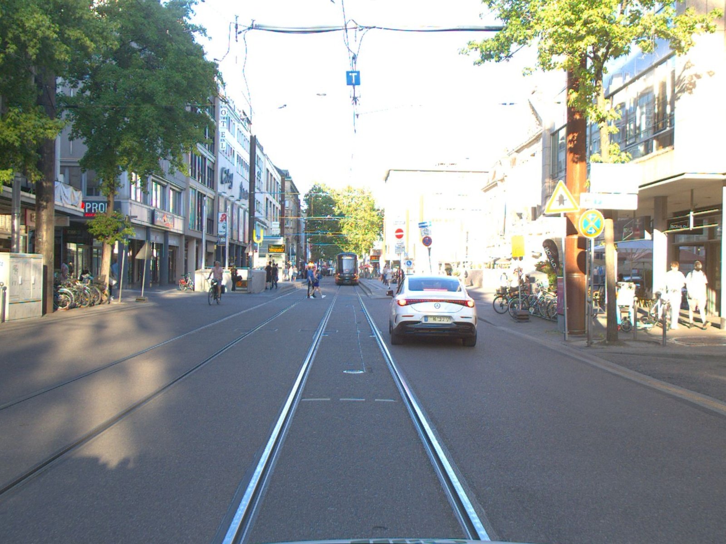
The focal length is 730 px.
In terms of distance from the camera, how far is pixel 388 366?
40.3 feet

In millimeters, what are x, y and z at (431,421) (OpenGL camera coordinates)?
(717, -1483, -7638)

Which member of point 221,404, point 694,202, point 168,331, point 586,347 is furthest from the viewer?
point 694,202

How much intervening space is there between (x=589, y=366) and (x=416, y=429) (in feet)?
20.8

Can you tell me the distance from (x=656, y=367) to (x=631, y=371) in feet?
2.07

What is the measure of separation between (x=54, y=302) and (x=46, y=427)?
1698 centimetres

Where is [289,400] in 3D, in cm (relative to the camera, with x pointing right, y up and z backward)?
(-88, -148, -885)

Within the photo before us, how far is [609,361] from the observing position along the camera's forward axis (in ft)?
44.7

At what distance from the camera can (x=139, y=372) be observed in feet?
36.4

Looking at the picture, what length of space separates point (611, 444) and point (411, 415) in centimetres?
217

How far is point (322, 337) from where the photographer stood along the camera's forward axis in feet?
56.9

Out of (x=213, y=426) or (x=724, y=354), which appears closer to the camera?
(x=213, y=426)

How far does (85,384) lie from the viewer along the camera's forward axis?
10023 millimetres

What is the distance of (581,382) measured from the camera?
10.6m

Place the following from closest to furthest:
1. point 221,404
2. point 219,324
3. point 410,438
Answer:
point 410,438, point 221,404, point 219,324

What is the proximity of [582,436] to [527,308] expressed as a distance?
17.7 meters

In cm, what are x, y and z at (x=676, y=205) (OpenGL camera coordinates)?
(1166, 235, -2714)

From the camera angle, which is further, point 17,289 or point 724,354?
point 17,289

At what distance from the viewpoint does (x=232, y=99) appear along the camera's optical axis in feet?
58.7

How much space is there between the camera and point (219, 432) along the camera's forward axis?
7029mm

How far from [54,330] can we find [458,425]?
12638 mm

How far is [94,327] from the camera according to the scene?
59.9 ft

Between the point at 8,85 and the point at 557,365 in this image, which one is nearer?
the point at 557,365
